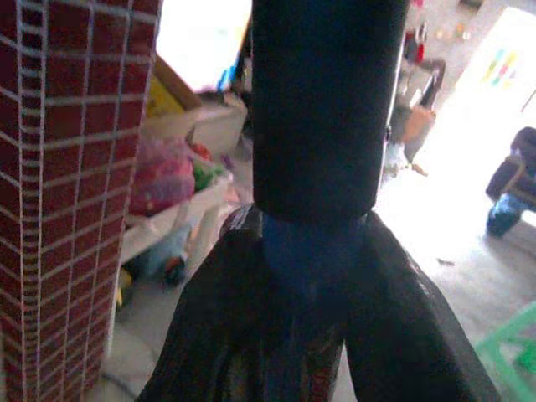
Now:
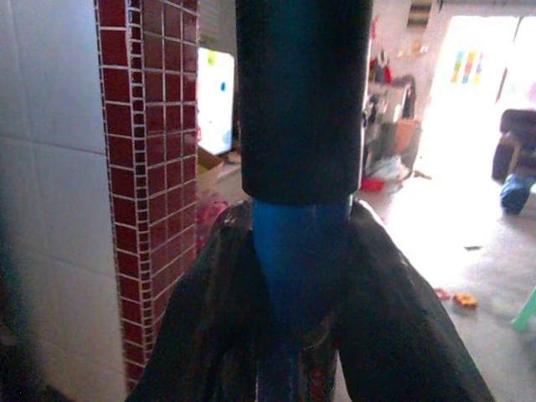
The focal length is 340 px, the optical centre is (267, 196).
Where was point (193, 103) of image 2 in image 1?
[153, 19]
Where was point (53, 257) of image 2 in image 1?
out of view
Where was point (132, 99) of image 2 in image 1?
out of view
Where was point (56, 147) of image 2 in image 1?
out of view
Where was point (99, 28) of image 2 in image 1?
out of view
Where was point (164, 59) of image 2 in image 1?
out of view
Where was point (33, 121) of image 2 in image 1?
out of view
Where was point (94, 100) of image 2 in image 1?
out of view
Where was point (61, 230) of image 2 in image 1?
out of view
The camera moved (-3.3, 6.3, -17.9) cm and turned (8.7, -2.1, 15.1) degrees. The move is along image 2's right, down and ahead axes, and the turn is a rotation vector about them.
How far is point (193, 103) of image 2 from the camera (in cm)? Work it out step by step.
In image 1: (153, 19)
Lens distortion: small
Corrected for the turn = (153, 19) rotated by (-8.7, 2.1, -15.1) degrees = (140, 112)
Parallax in x = 140 - 193 = -53 px
Pixels from centre = 140 - 267 = -127 px
Depth = (focal length · move right - pixels from centre · move ahead) / parallax = (340 · (-3.3) - (-127) · (-17.9)) / (-53) = (-1122 - 2273.3) / (-53) = -3395.3 / (-53) = 64.1 cm
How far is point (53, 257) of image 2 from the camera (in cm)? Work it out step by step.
In image 1: out of view, so can't triangulate
Depth by eye ≈ 68.0 cm
